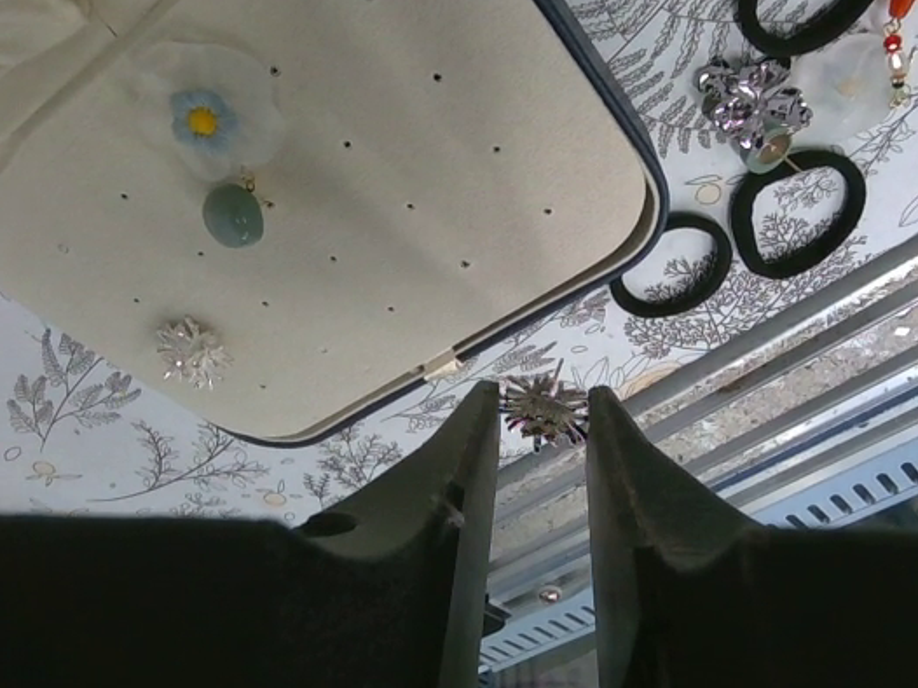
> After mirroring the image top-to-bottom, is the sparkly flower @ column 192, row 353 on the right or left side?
left
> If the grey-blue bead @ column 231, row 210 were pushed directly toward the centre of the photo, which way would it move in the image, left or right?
right
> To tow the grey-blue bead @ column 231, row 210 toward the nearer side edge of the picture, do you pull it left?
yes
